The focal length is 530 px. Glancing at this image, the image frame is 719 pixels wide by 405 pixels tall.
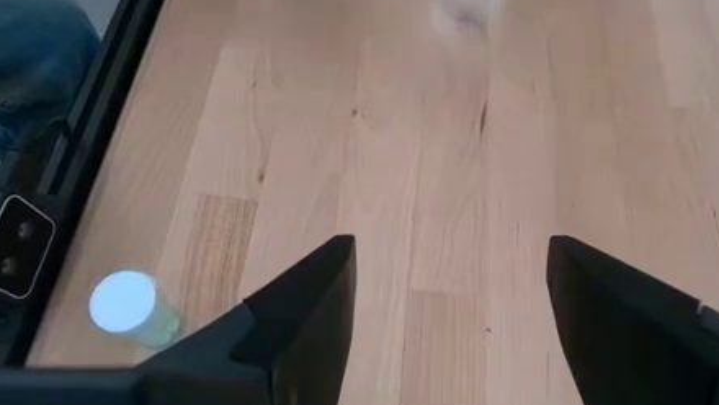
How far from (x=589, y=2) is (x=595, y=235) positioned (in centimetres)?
20.6

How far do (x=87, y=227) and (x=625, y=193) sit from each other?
0.338 m

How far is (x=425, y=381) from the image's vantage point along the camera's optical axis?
0.964 ft

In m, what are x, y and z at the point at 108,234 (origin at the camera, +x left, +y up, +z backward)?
(0.143, -0.018, -0.317)

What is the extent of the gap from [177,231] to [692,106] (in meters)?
0.373

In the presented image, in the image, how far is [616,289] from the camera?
0.077 m

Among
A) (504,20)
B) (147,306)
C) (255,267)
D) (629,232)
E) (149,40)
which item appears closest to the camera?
(147,306)

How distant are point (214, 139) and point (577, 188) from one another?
24.0 centimetres

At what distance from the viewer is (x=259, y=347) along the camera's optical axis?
6.5cm

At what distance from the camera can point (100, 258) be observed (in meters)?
0.312

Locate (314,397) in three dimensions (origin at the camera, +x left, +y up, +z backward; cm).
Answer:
(0.6, -2.9, -8.1)

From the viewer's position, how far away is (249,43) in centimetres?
37.5

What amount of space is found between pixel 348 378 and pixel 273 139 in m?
0.154

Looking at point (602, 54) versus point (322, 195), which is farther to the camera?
point (602, 54)

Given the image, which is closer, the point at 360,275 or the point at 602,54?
the point at 360,275

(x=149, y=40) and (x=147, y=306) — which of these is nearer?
(x=147, y=306)

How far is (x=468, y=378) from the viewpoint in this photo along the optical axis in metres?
0.296

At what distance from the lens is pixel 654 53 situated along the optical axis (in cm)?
39.7

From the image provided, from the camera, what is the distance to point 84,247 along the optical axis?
31.4 centimetres

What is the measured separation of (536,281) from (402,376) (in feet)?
0.325

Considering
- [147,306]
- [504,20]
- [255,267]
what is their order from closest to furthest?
[147,306] → [255,267] → [504,20]

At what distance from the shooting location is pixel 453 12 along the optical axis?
399mm

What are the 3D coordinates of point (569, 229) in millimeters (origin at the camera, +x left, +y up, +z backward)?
(-136, -17, -334)
